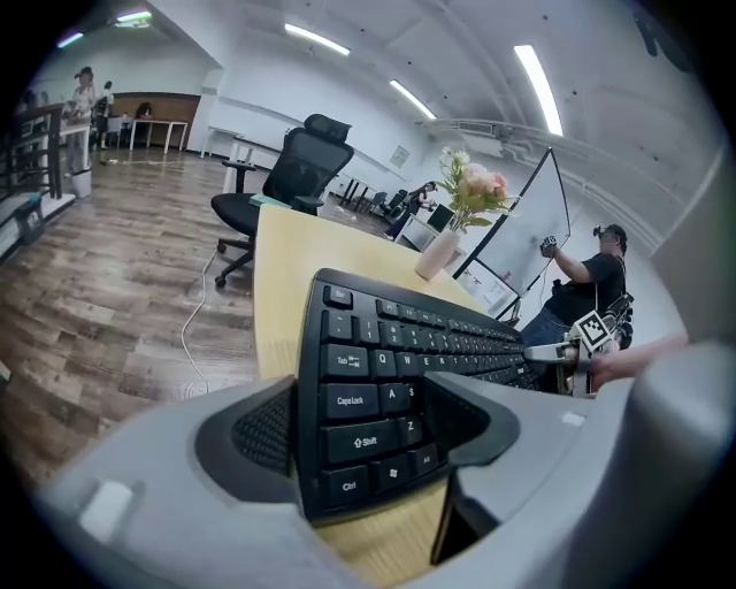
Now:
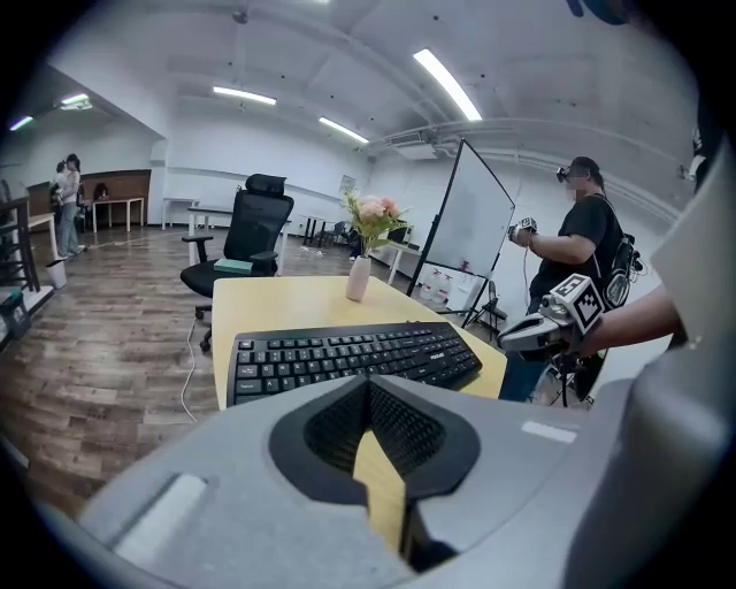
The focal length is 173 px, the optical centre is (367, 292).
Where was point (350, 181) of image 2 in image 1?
[404, 153]
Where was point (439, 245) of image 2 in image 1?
[492, 247]
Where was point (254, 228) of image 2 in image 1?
[301, 171]
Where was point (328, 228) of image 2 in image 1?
[368, 195]
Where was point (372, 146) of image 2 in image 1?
[436, 124]
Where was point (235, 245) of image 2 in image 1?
[276, 183]
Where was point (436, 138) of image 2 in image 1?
[507, 137]
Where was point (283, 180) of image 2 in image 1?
[347, 127]
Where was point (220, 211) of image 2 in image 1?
[267, 146]
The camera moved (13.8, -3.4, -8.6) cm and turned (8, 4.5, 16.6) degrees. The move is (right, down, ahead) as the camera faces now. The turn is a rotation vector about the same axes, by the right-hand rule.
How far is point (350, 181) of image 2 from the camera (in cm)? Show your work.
In image 1: (404, 153)
Lens distortion: too large to triangulate
Depth by eye: about 505.0 cm
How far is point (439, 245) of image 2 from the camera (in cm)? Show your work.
In image 1: (492, 247)
Lens distortion: too large to triangulate
Depth by eye: about 120.3 cm
